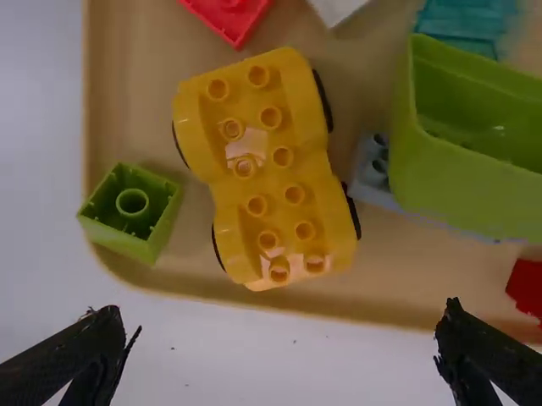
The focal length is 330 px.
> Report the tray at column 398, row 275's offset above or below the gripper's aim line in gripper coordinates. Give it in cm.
Down by 3.6 cm.
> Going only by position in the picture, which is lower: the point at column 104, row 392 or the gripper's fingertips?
The point at column 104, row 392.
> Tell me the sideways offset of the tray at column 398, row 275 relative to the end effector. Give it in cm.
Right by 6.3 cm.
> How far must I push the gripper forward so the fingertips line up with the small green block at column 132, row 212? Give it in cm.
6.7 cm.
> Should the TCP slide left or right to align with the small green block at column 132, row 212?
Left.
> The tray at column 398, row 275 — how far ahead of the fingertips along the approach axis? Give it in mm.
70 mm.
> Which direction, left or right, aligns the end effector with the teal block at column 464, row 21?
Right.
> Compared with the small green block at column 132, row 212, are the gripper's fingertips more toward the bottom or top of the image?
Bottom.
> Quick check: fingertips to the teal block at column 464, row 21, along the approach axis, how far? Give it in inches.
3.2 in.
